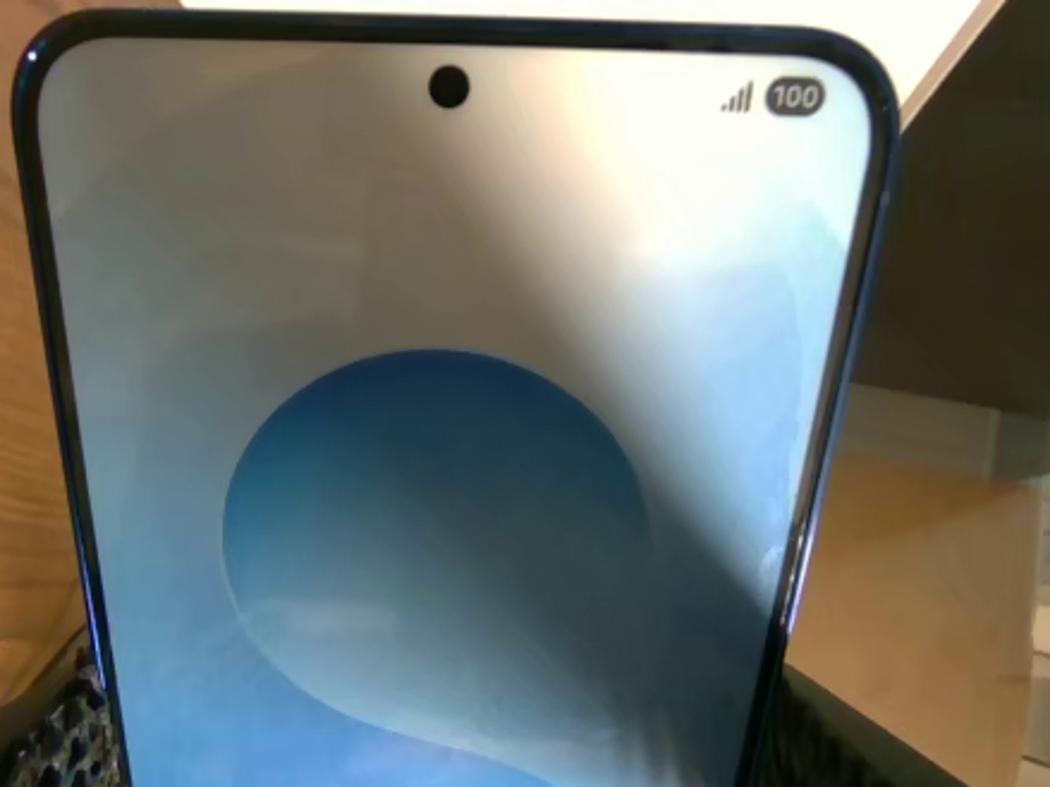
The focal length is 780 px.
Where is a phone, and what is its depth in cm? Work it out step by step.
Position in the image: (455, 252)
Opposite edges: (63, 436), (828, 436)
Apparent size = 828 - 63 = 765 px
Actual size ≈ 7.5 cm
Depth = focal length · actual size / apparent size = 780 · 7.5 / 765 = 7.6 cm
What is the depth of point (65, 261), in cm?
7.1
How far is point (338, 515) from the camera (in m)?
0.080
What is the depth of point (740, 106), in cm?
6.6
